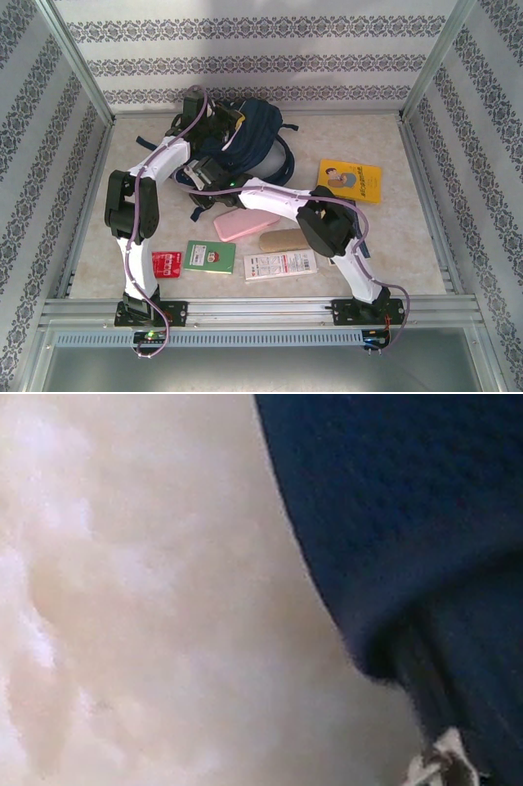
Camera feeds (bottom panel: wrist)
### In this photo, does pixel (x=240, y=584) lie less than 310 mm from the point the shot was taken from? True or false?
true

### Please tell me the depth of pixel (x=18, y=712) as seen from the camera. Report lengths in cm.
It's roughly 18.0 cm from the lens.

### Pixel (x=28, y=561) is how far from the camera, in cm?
Its depth is about 19.3 cm.

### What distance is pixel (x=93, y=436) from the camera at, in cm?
20.3 cm, roughly.

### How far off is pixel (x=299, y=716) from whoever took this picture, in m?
Its depth is about 0.176 m.

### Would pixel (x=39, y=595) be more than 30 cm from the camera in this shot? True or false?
false

